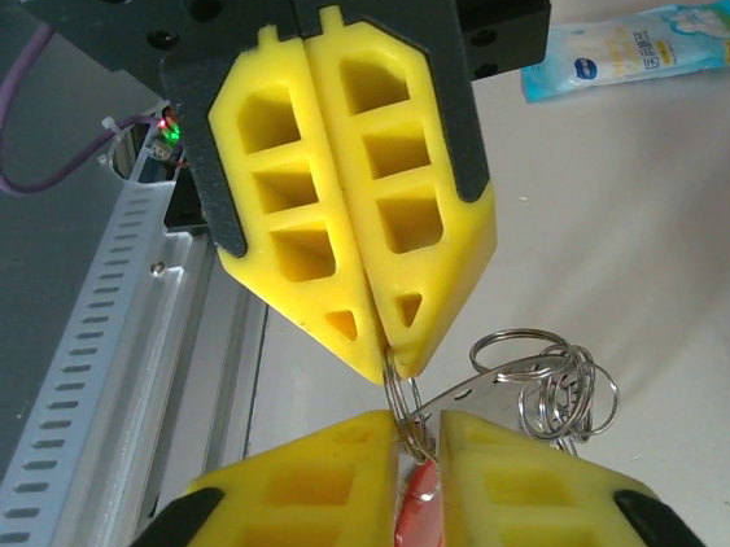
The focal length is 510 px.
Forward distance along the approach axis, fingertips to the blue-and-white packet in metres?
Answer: Around 0.35m
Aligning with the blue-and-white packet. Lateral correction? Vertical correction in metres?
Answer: Right by 0.20m / up by 0.04m
